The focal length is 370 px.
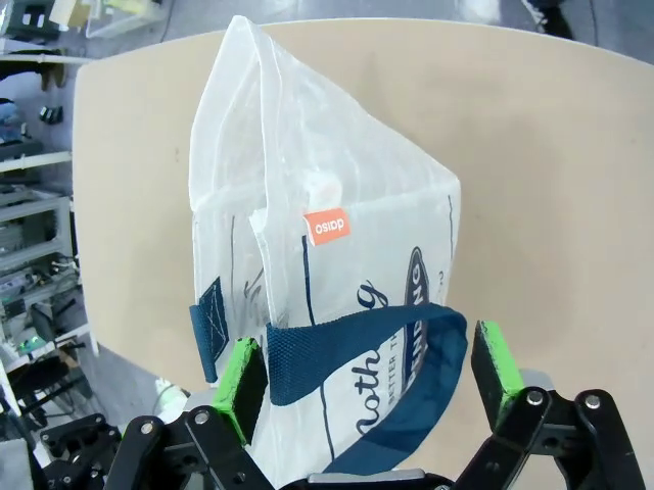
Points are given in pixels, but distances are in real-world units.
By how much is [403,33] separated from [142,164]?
0.473 meters

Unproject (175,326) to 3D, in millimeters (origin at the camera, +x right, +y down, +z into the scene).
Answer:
(-263, 127, 630)

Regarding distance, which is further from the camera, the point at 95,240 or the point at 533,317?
the point at 95,240

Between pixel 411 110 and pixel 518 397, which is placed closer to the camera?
pixel 518 397

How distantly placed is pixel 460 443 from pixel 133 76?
79.4 centimetres

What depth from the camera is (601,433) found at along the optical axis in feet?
0.235

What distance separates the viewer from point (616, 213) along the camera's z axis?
30.2cm

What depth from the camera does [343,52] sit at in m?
0.404

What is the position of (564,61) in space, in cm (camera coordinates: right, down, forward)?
(25.6, -20.5, 29.6)

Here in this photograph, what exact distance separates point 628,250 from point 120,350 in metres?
0.930

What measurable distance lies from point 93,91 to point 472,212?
75.7cm

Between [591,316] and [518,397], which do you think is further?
[591,316]

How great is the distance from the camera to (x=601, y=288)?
1.056ft

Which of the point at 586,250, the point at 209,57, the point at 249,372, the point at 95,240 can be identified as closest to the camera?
the point at 249,372

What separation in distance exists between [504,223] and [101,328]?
84.8cm

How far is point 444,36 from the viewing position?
13.72 inches

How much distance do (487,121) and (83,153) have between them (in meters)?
0.776

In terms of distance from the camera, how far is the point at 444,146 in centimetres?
37.6

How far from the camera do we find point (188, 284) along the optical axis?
1.932 feet

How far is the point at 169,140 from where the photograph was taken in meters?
0.552

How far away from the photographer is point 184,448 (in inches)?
3.65

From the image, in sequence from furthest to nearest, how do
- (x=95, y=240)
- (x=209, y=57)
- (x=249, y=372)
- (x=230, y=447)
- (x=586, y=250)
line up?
1. (x=95, y=240)
2. (x=209, y=57)
3. (x=586, y=250)
4. (x=249, y=372)
5. (x=230, y=447)

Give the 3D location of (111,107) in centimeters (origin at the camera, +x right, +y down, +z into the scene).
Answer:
(-40.9, -28.9, 61.0)
